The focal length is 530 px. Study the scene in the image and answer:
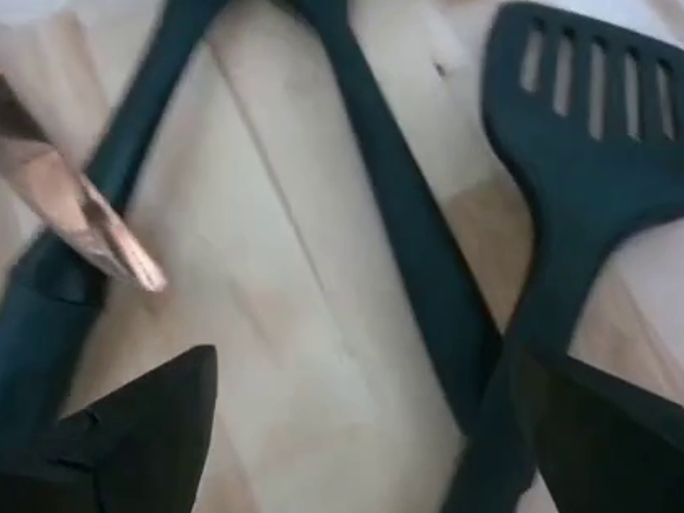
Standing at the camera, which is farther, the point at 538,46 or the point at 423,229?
the point at 538,46

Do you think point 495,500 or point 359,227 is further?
point 359,227

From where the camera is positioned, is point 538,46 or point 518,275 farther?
point 538,46

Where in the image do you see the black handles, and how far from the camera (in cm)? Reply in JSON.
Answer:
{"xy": [35, 329], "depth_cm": 14.7}

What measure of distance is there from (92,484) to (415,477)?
0.116 meters

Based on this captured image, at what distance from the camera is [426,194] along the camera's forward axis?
0.176 m

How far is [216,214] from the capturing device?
186 millimetres

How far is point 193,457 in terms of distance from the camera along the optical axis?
87mm

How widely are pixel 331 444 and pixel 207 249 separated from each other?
0.077 metres

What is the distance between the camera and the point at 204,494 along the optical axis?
0.152 meters

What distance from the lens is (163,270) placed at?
0.179m

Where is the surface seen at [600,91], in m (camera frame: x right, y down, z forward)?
(0.086, -0.055, 0.182)

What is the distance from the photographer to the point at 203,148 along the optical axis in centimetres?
19.6

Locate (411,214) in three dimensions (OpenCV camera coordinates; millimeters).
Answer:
(22, -13, 173)

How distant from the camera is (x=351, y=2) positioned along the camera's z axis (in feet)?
0.727

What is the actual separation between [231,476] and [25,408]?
0.061 metres

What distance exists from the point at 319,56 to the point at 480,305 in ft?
0.385

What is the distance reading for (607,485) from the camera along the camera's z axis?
7.8 cm
